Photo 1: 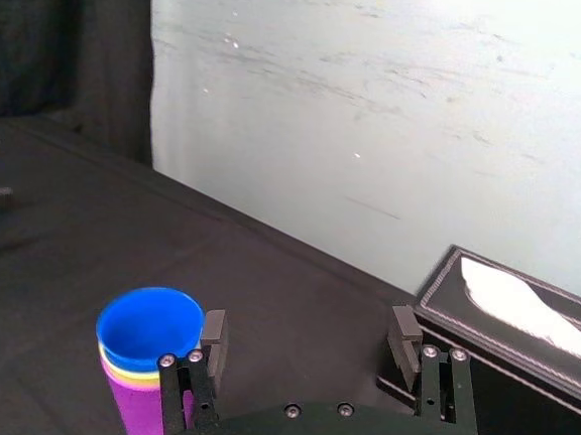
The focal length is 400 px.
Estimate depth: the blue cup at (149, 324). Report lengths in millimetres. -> 272 millimeters.
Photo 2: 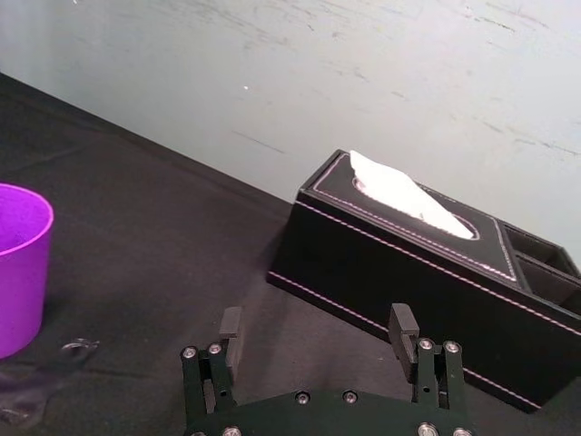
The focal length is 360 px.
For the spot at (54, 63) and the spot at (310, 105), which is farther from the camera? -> The spot at (54, 63).
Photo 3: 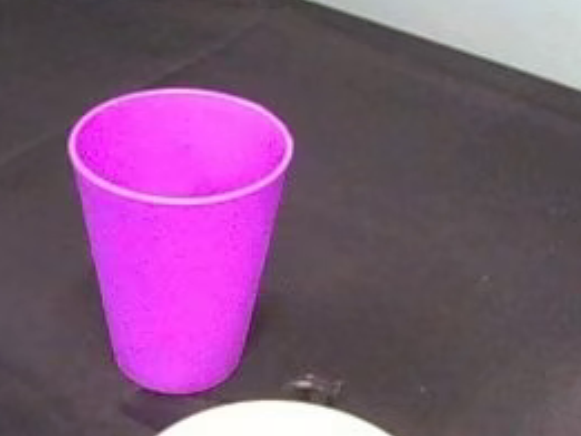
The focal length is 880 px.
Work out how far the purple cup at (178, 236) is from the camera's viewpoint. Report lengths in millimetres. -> 234 millimeters.
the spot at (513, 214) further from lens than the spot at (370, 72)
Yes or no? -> No.
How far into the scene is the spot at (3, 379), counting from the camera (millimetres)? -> 279 millimeters.
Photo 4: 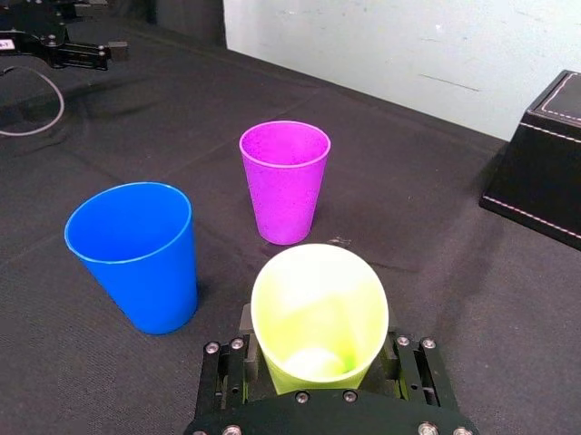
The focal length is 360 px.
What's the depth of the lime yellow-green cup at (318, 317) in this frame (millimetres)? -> 190 millimeters.
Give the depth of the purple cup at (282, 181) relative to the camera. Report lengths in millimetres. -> 234 millimeters.
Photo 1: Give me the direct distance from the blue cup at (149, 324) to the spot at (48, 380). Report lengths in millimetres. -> 119 millimeters.
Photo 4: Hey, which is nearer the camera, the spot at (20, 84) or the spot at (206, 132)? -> The spot at (206, 132).
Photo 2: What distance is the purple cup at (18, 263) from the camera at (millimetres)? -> 163 millimeters.
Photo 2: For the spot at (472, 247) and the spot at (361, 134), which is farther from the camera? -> The spot at (361, 134).
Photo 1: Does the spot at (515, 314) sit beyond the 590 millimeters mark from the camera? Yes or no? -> No.
